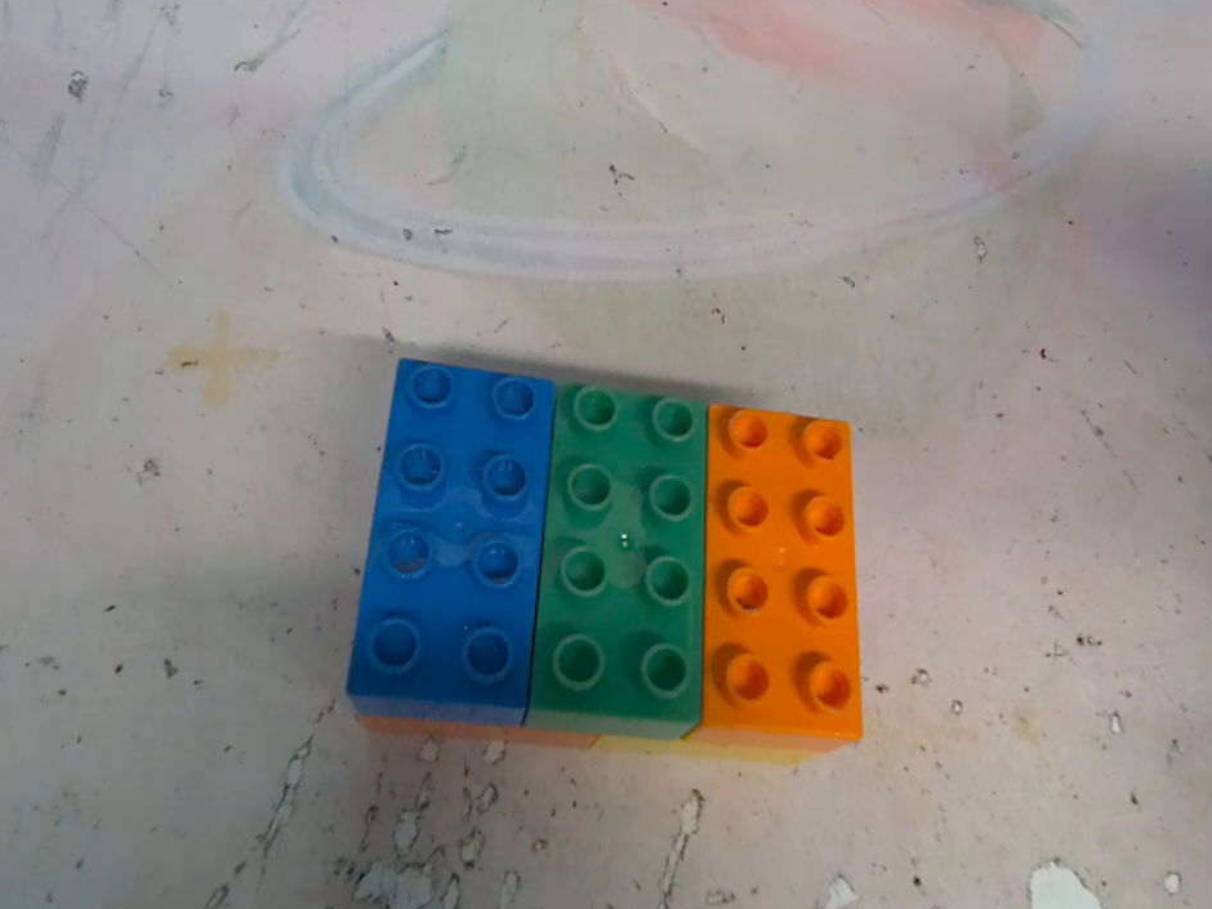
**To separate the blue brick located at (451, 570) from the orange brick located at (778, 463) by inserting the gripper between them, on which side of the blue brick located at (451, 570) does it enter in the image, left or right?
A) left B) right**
B

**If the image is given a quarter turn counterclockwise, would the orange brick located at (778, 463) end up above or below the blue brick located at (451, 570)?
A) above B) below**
A

